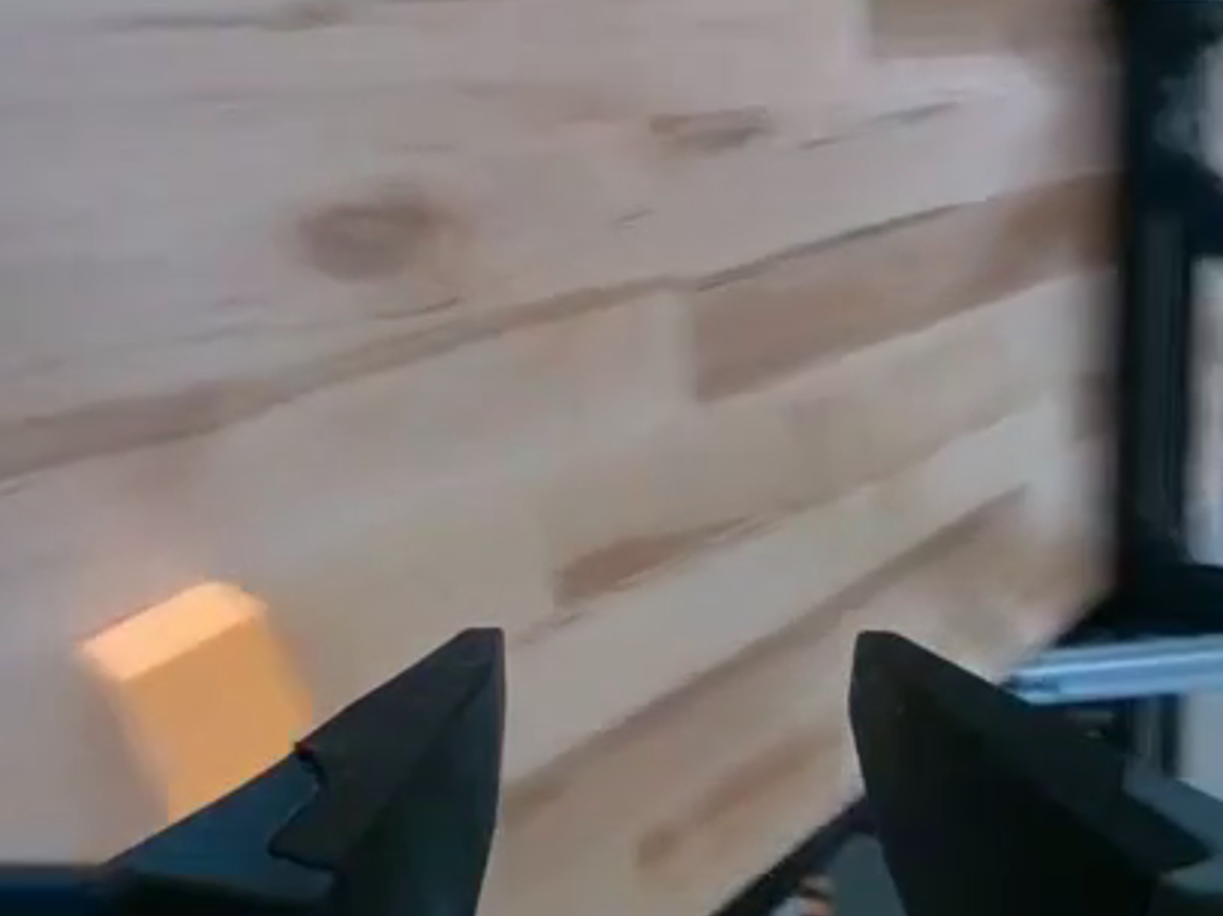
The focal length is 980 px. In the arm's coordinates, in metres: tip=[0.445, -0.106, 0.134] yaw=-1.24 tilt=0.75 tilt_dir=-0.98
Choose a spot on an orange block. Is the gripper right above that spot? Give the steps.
Orange block: at (202, 692)
Where the gripper would land: (220, 515)
Gap right in the image ≈ -0.016 m
Gap up in the image ≈ -0.029 m
Image right, in the arm's axes = (cos(yaw), sin(yaw)) = (cos(-1.24), sin(-1.24)) = (0.325, -0.946)
Image up, in the arm's axes = (-sin(yaw), cos(yaw)) = (0.946, 0.325)
Move = gap right * image right + gap up * image up = -0.016 * (0.325, -0.946) + (-0.029) * (0.946, 0.325) = (-0.033, 0.006) m
Target = tip + move = (0.445, -0.106) + (-0.033, 0.006) = (0.412, -0.100) m
Distance to move = sqrt((-0.033)^2 + 0.006^2) = 0.034 m
Lined up (within 0.02 m)? 0.034 >= 0.02, so no
